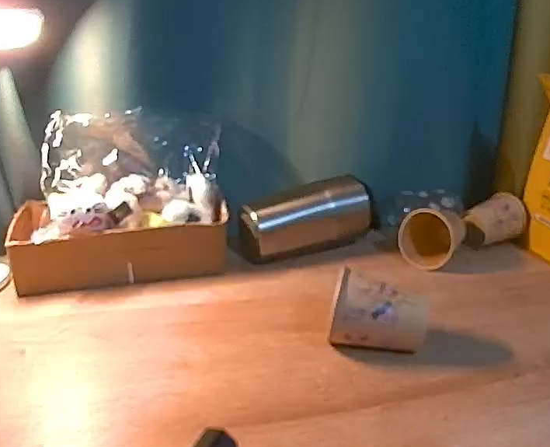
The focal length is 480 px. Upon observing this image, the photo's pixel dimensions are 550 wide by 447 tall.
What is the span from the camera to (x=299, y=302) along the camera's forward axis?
0.49 m

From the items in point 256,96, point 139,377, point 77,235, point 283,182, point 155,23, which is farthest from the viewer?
point 283,182

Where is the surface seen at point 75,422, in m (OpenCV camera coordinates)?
(-0.163, 0.141, 0.324)

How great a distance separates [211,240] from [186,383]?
190mm

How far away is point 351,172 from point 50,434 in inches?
19.63

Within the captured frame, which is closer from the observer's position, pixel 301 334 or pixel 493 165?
pixel 301 334

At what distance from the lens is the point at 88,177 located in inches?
20.05

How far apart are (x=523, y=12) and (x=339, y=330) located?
55.8cm

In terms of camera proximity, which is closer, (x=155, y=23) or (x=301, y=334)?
(x=301, y=334)

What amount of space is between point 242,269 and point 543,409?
0.36 meters

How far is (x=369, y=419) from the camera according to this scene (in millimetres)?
331

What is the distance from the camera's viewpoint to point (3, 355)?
1.298 feet

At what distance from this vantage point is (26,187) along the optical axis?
0.54 m

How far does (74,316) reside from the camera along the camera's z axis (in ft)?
1.50

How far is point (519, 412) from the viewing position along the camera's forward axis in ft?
1.06

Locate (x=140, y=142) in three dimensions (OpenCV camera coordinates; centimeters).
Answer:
(-16.2, -9.9, 54.6)

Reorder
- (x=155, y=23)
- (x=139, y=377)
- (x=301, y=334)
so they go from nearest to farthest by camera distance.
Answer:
(x=139, y=377)
(x=301, y=334)
(x=155, y=23)

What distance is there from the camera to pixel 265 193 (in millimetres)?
675

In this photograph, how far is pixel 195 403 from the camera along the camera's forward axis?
0.35m

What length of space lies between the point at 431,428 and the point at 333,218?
309 millimetres

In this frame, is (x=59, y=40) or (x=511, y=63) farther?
(x=511, y=63)

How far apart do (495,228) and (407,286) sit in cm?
18.4

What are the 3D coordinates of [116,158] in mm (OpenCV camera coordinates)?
(-186, -80, 531)
